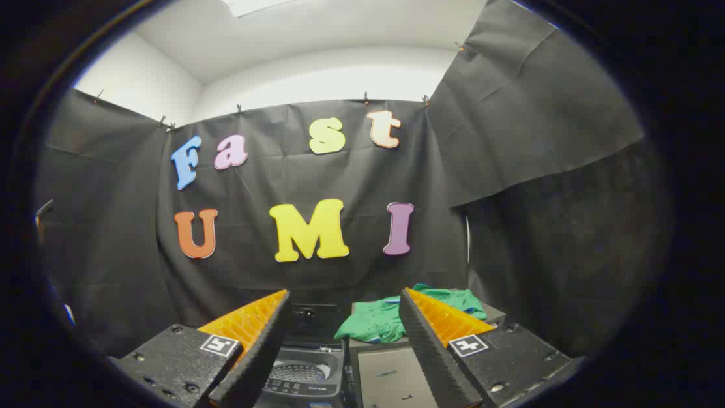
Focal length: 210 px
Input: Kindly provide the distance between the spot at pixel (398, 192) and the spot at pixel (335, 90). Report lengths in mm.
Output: 979 mm
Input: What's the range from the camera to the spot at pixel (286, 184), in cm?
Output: 98.4 cm
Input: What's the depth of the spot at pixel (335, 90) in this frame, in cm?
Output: 130.3 cm
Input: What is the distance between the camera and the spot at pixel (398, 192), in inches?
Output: 42.7 in
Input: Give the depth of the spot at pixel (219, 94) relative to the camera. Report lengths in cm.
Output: 134.7 cm
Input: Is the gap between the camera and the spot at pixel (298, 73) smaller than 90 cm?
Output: No
